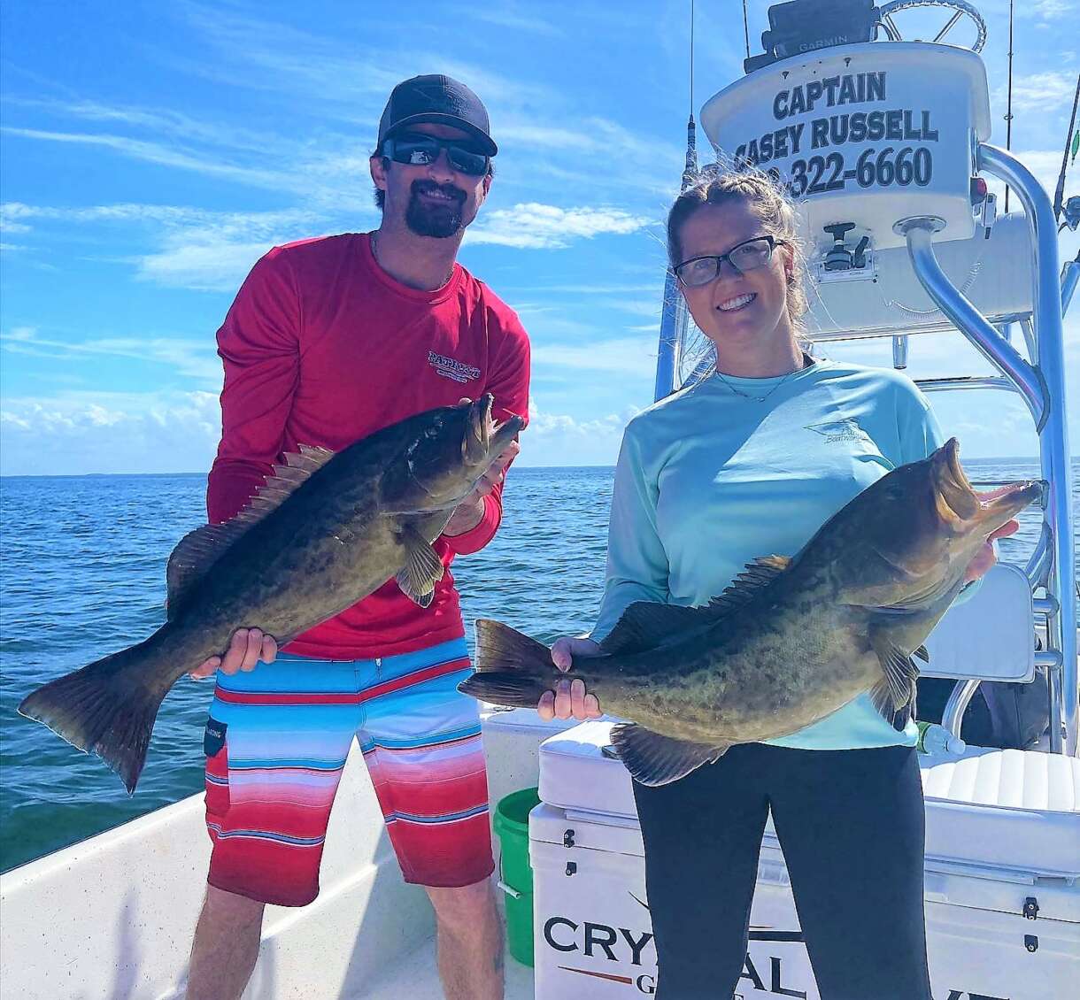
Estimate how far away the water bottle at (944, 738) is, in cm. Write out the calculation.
Opposite edges: (917, 743), (965, 744)
Physical size ≈ 18.2 cm
Apparent size = sqrt((965 - 917)^2 + (744 - 743)^2) = 48 px
Focal length ≈ 930 px
Depth = focal length * physical size / apparent size = 930 * 18.2 / 48 = 352.6 cm
